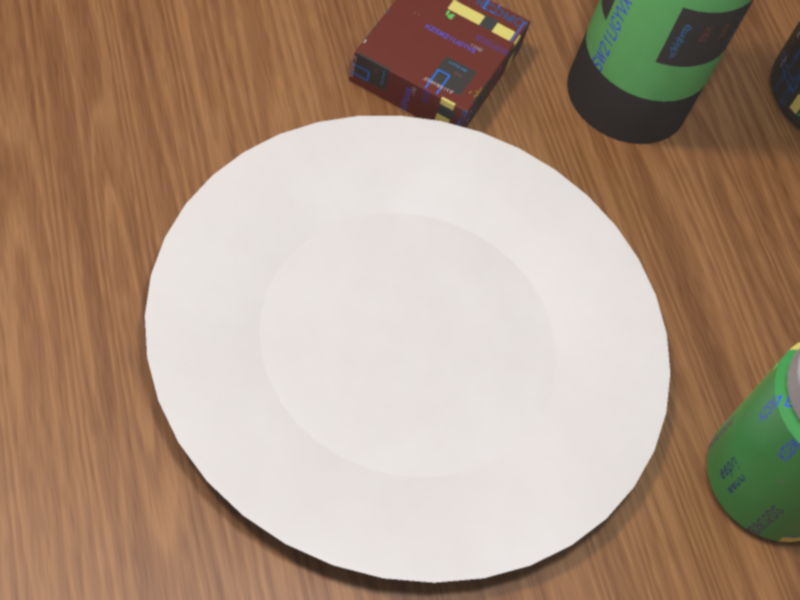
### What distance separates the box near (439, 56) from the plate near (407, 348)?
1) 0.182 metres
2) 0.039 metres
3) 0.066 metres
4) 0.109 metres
1)

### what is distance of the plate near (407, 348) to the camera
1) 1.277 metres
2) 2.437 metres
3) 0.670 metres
3)

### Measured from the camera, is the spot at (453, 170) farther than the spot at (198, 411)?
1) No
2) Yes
2)

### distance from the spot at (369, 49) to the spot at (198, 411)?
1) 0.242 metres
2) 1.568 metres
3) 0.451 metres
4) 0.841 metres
1)

